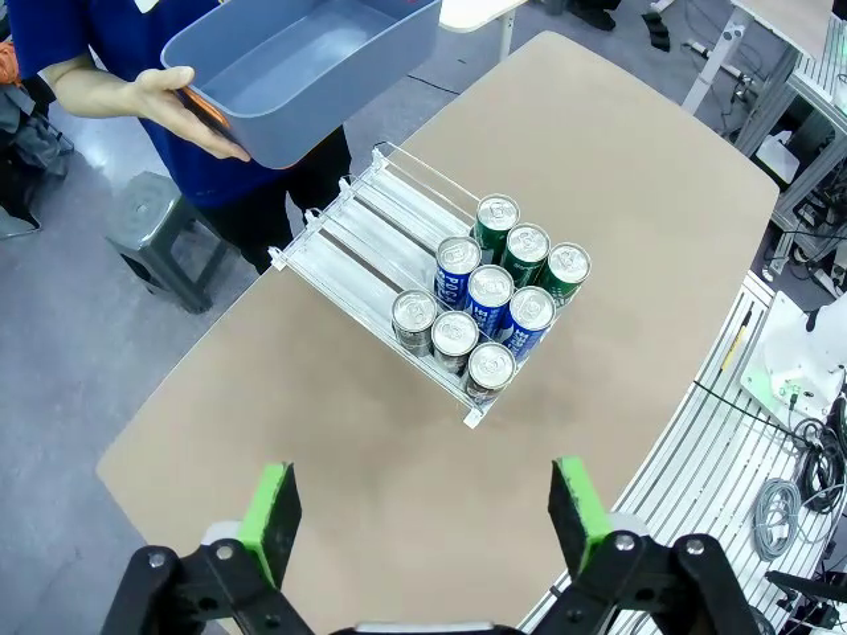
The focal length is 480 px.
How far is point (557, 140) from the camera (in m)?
0.759
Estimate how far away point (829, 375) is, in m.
0.639
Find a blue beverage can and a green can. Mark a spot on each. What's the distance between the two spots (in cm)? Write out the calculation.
Blue beverage can: pixel (527, 320), depth: about 50.8 cm
Green can: pixel (527, 241), depth: about 54.0 cm
Difference in the image plane: about 9.3 cm
Depth difference = 54.0 - 50.8 = 3.2 cm
Straight-line distance = sqrt(difference in the image plane^2 + depth difference^2) = sqrt(9.3^2 + 3.2^2) = 9.8 cm
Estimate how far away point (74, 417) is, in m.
1.461
